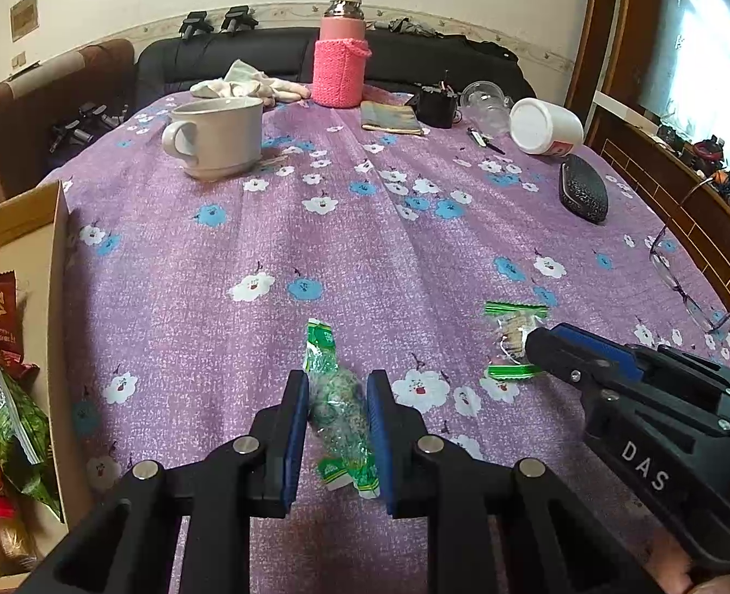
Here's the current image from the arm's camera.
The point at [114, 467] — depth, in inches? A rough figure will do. 4 inches from the camera.
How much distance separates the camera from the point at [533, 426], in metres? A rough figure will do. Depth: 0.15 metres.
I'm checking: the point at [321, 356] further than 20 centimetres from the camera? No.
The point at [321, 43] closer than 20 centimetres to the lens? No.
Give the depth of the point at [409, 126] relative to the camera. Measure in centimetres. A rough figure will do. It's 41 centimetres away.
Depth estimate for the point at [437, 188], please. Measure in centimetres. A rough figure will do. It's about 29 centimetres away.
